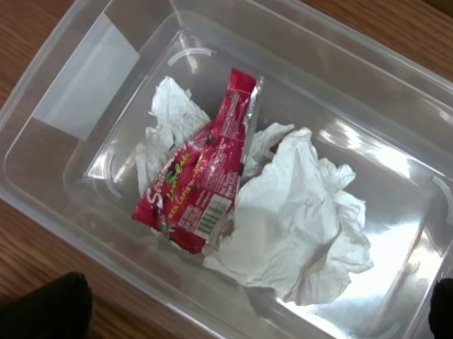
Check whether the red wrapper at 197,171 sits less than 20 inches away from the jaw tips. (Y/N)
Y.
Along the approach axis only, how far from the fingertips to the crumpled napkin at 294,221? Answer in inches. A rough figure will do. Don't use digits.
Six inches.
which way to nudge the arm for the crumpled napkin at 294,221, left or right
Right.
